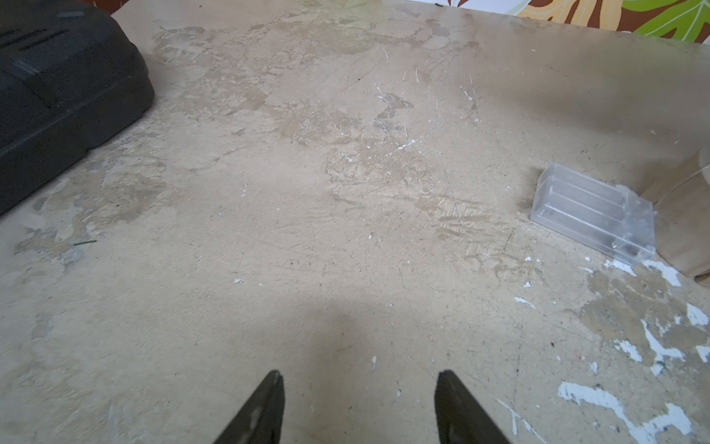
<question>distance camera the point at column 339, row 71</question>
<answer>Looks like 31 cm.</answer>
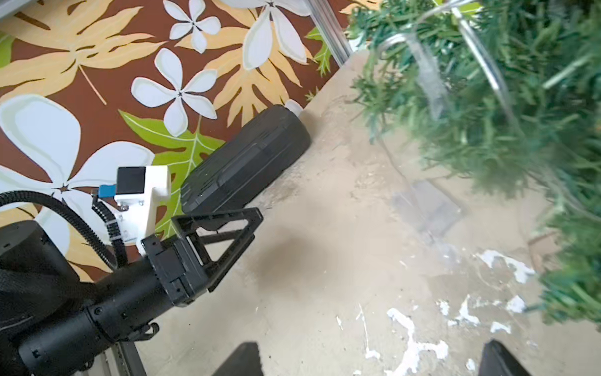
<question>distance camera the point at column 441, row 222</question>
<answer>Looks like 36 cm.</answer>
